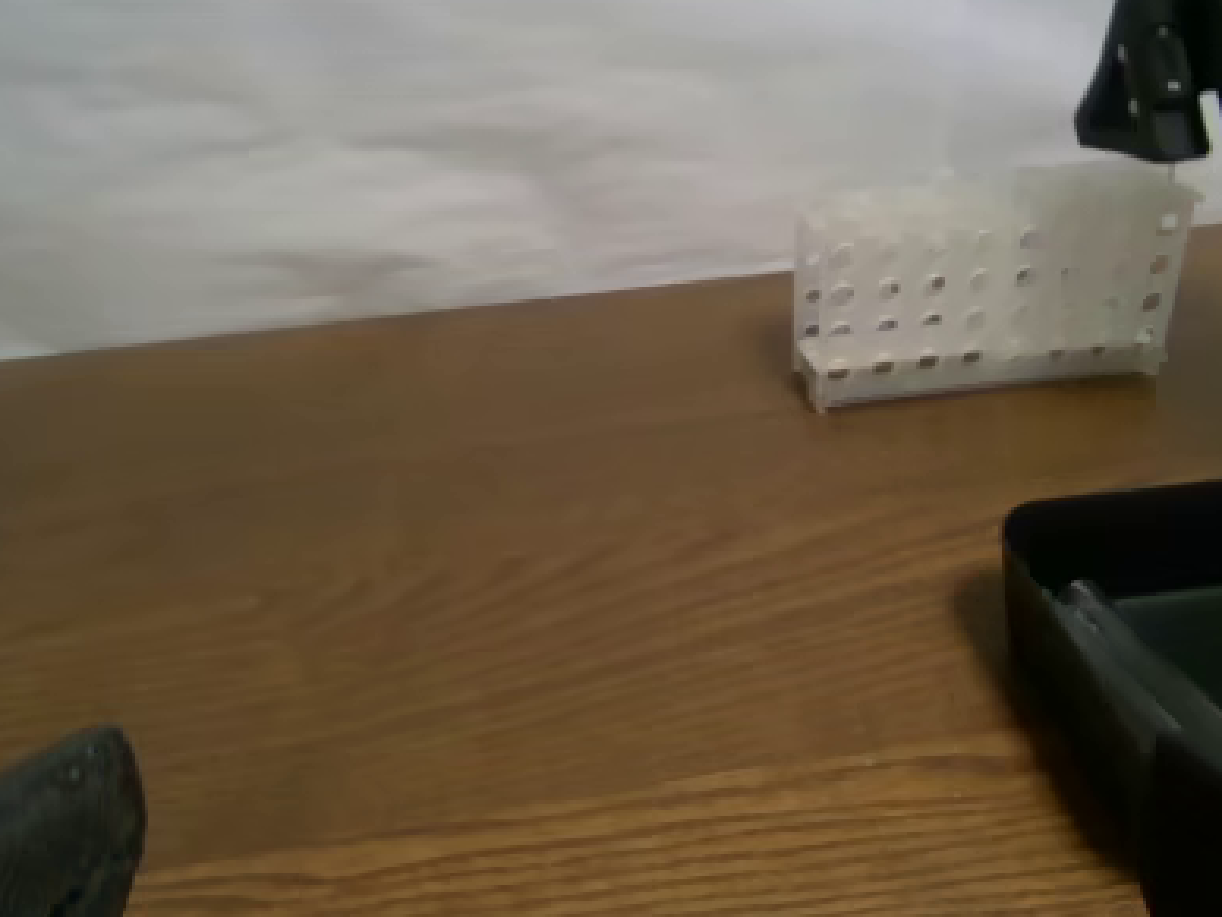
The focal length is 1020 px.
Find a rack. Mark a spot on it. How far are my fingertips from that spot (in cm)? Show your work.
Where the fingertips would meet: pixel (634, 792), depth ≈ 9.7 cm
Rack: pixel (990, 297), depth ≈ 47.8 cm
Forward = object depth - fingertip depth = 47.8 - 9.7 = 38.1 cm
Right of the fingertips ≈ 16.7 cm
Down from the fingertips ≈ -9.1 cm
Total distance = √(forward² + right² + down²) = √(38.1² + 16.7² + (-9.1)²) = 42.6 cm
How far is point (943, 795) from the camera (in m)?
0.299
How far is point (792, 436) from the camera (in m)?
0.479
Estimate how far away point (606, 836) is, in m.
0.294
